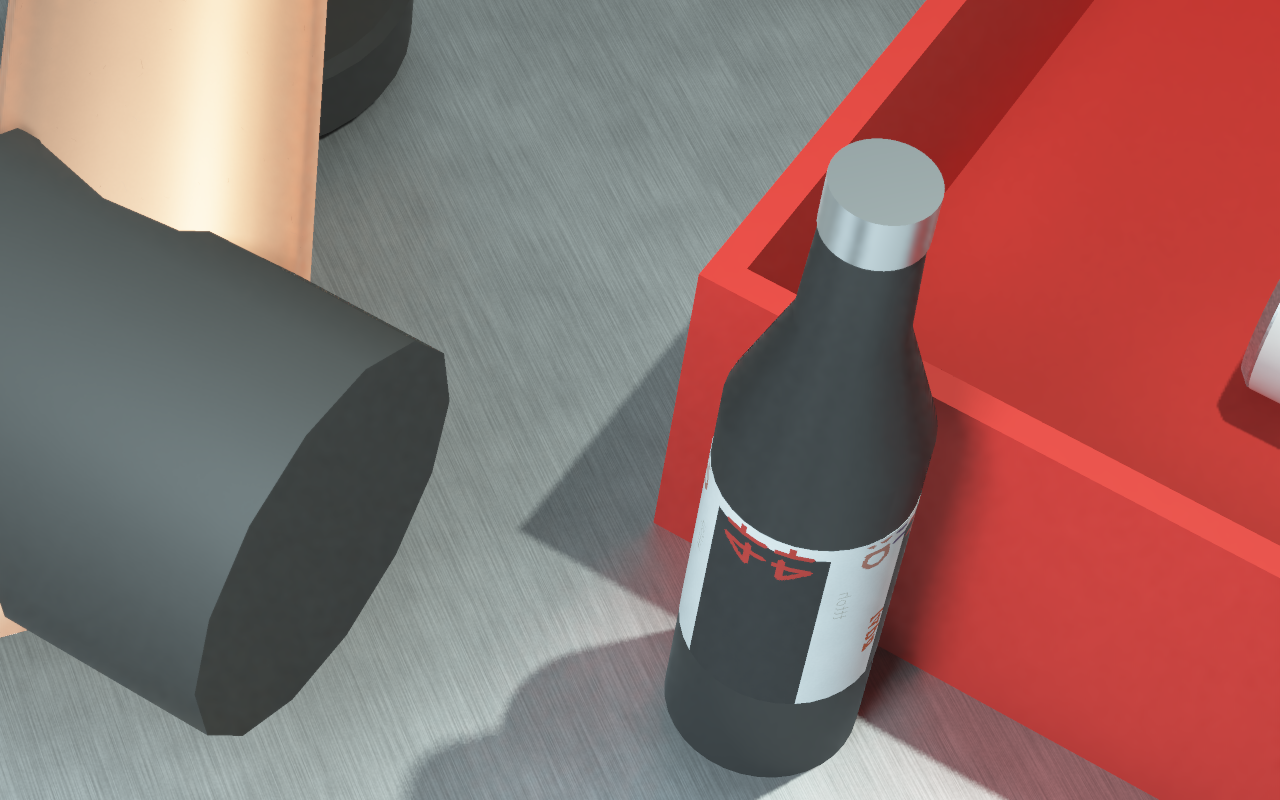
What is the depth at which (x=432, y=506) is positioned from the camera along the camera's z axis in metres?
1.01

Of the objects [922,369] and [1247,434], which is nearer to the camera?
[922,369]

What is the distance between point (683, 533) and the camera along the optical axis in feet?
3.33

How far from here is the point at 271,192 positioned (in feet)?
2.55

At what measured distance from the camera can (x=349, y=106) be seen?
1104mm

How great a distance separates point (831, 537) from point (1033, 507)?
0.249 ft

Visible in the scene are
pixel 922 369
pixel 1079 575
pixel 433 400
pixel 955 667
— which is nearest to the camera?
pixel 433 400

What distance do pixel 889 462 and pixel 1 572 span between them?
246 mm

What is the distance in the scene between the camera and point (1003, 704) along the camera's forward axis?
983 millimetres

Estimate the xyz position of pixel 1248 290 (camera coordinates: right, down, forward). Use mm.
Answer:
(211, -38, 1106)

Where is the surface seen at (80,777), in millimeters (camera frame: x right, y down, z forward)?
(-164, 111, 937)

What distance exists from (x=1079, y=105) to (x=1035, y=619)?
0.27 metres

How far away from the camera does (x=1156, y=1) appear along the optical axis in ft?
3.92

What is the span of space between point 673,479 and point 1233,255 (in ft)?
0.79

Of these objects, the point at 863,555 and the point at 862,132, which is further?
the point at 862,132

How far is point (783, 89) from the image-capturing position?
114.8cm

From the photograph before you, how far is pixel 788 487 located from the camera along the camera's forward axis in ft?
2.81
